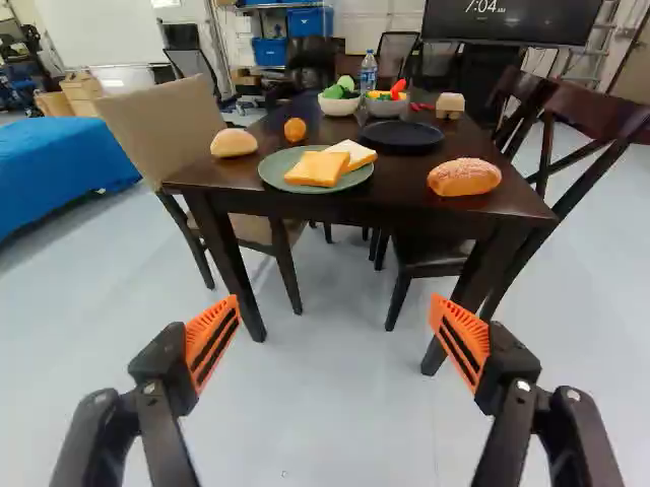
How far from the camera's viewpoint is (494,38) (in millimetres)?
2672

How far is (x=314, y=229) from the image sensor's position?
59.91 inches

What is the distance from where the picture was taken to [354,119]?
89.0cm

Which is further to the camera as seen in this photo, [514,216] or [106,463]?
[514,216]

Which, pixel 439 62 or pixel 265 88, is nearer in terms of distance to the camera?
pixel 265 88

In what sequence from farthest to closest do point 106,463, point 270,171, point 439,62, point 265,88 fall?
point 439,62, point 265,88, point 270,171, point 106,463

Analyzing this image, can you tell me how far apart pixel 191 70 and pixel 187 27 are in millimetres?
1978

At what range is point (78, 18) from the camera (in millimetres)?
3191

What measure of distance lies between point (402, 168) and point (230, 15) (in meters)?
3.826

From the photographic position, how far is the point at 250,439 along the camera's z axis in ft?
2.414

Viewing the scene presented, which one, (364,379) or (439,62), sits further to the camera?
(439,62)

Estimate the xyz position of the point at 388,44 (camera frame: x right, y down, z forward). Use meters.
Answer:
(0.592, -2.313, 2.624)

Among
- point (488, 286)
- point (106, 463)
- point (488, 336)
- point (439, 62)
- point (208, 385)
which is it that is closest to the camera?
point (106, 463)

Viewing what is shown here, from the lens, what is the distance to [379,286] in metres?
1.168

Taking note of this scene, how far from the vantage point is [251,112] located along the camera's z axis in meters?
3.779

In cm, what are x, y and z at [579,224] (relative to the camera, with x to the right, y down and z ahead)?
(157.8, -18.9, 152.2)

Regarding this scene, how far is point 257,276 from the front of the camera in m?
1.220

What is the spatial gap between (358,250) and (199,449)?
1.047 metres

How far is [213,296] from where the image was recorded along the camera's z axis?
1.130 m

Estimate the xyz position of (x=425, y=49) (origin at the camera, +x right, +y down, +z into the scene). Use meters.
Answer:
(1.183, -2.686, 3.116)

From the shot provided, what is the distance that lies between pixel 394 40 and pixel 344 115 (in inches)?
102.41

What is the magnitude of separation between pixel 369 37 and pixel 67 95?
463.3 centimetres

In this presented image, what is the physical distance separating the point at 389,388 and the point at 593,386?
28.68 inches
